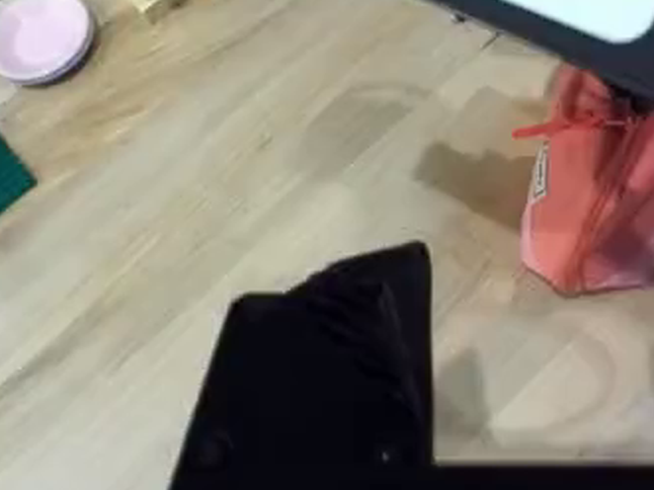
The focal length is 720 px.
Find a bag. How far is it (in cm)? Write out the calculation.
Location: (615, 166)
Edge pixels: (555, 288), (623, 101)
Size in the image = √((623 - 555)² + (288 - 101)²) = 199 px
Physical size ≈ 10.9 cm
Depth = focal length × physical size / size in the image = 720 × 10.9 / 199 = 39.4 cm
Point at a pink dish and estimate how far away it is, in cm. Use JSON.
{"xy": [40, 38], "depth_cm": 54.0}
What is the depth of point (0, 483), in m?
0.43
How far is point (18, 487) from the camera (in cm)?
42.8
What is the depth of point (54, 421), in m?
0.44
